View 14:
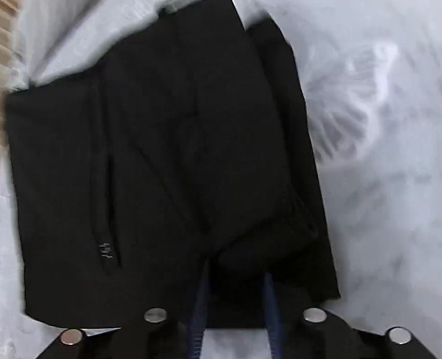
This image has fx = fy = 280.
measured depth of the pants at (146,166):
18.2 cm
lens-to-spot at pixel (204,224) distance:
14.7 cm
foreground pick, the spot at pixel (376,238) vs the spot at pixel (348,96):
The spot at pixel (376,238)
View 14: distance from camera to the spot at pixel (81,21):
70.3 cm
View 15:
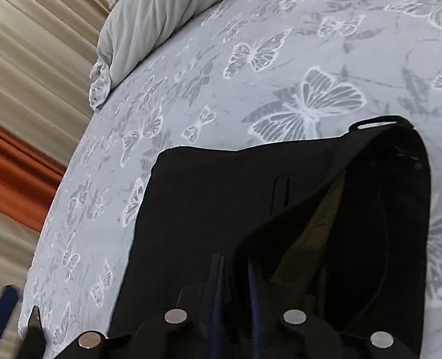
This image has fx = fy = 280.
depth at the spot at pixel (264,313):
8.0 cm
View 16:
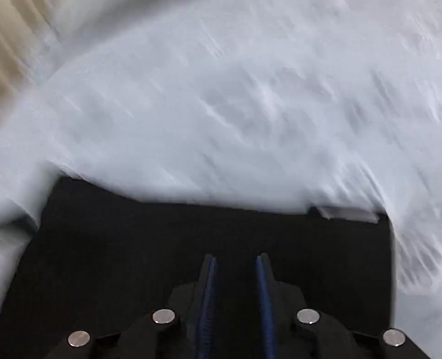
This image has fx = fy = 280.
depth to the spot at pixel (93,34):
70.0 cm
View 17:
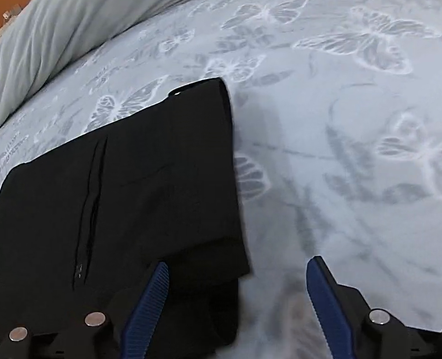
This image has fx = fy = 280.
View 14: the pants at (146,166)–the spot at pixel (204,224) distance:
6.2 cm
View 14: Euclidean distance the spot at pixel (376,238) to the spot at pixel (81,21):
94.2 cm
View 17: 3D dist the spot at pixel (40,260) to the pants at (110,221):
7.7 cm
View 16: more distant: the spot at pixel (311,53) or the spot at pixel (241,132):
The spot at pixel (311,53)
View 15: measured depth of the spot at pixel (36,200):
131.7 cm
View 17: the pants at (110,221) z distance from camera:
16.3 cm
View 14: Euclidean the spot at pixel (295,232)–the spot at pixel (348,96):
7.4 cm
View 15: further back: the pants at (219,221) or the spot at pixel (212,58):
The spot at pixel (212,58)
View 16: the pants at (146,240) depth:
20.6 cm
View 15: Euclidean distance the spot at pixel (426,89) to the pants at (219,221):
22.9 cm
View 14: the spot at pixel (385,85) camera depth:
11.6 cm
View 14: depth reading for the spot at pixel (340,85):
13.2 cm
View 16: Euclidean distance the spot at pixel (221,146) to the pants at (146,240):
9.8 cm
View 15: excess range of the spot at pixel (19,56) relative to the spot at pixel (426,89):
112.6 cm
